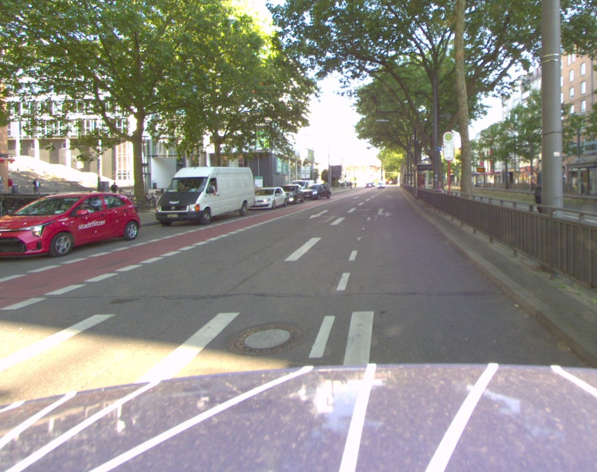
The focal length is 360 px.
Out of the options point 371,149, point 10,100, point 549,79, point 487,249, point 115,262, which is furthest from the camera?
point 371,149

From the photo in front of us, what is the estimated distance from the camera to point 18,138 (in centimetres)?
5785

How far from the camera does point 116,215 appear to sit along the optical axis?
37.8ft

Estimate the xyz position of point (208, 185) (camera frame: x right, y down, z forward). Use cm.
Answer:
(-362, -221, 1612)

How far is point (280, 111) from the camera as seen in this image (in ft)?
88.8

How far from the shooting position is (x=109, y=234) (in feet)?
37.1

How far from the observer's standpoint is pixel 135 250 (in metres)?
11.1

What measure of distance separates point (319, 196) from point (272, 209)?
12.2m

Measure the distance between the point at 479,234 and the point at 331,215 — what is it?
428 inches

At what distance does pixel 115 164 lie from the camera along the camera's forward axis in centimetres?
6824

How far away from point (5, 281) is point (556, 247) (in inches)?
381

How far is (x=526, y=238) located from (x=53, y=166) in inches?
2987

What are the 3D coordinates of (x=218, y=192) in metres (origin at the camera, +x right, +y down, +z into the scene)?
(-3.35, -1.98, 16.76)

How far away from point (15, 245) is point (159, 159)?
68152mm

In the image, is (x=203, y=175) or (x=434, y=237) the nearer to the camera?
(x=434, y=237)

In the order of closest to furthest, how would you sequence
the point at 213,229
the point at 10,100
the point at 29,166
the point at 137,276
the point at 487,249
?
1. the point at 487,249
2. the point at 137,276
3. the point at 213,229
4. the point at 10,100
5. the point at 29,166

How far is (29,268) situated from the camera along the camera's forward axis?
9356mm

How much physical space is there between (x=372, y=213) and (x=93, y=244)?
1195 cm

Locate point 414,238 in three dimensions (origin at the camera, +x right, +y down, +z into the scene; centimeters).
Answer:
(337, 9, 999)

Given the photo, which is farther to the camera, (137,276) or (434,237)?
(434,237)

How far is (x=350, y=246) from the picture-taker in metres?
9.40

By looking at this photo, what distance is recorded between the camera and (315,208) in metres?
23.8
